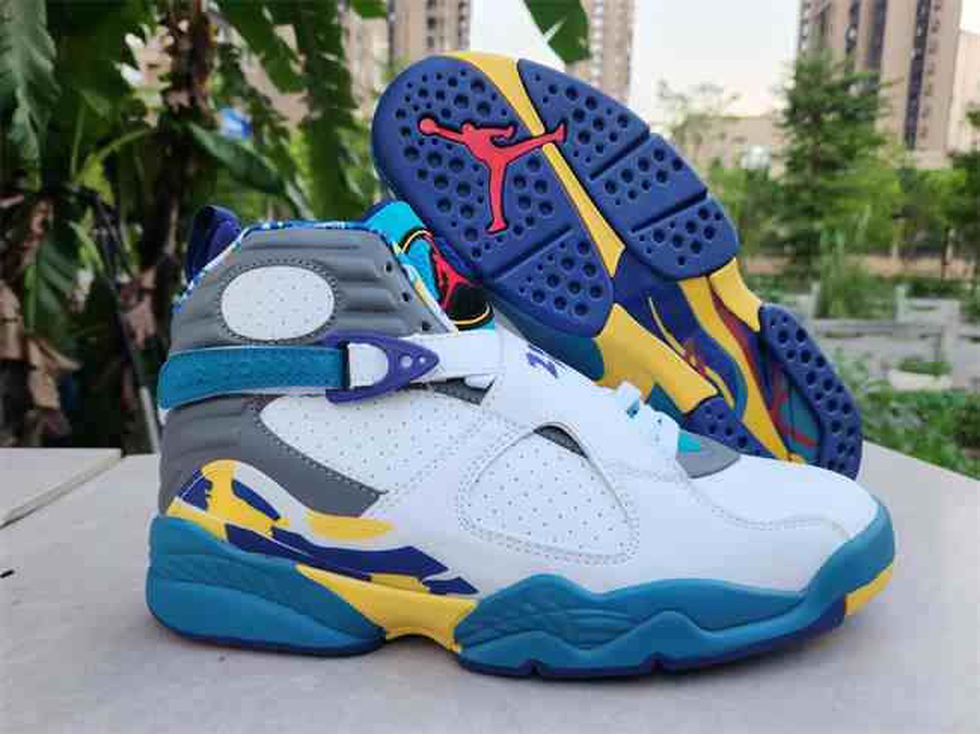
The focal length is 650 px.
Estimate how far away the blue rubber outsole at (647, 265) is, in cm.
38.1
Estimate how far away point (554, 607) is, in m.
0.244
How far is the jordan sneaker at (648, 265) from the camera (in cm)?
38.1
